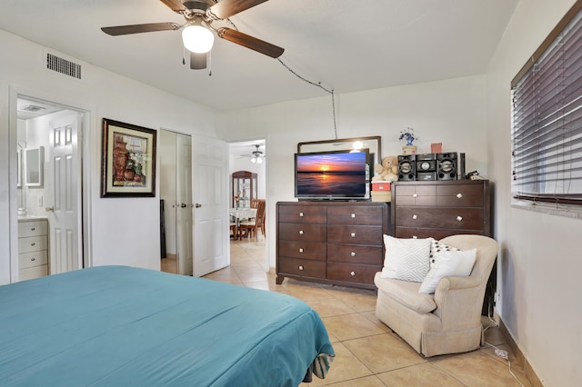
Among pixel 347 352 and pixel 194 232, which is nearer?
pixel 347 352

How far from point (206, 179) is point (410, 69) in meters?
3.06

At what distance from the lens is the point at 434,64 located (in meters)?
3.00

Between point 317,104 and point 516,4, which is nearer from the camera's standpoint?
point 516,4

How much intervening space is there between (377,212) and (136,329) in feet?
8.80

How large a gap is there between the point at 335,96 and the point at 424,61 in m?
1.25

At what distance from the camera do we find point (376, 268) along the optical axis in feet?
10.5

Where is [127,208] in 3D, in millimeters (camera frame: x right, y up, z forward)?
(-1869, -172, 3338)

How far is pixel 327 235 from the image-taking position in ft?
11.4

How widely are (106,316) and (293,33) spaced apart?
7.65ft

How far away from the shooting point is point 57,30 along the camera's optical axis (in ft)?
7.76

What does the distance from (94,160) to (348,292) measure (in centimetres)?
317

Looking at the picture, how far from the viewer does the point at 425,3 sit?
2.03 meters

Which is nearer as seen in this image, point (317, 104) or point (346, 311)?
point (346, 311)

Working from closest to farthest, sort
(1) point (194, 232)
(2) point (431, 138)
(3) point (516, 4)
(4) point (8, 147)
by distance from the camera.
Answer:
(3) point (516, 4), (4) point (8, 147), (2) point (431, 138), (1) point (194, 232)

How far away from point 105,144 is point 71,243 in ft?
3.72

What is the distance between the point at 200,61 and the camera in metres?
2.15

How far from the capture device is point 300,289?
3604 millimetres

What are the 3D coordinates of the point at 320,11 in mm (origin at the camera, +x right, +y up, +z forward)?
(214, 1323, 2115)

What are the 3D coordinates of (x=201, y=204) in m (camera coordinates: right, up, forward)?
(-1.31, -0.17, 4.27)

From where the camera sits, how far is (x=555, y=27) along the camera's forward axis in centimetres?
146

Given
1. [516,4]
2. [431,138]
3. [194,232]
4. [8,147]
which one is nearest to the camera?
[516,4]

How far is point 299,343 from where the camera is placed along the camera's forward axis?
1.12 metres
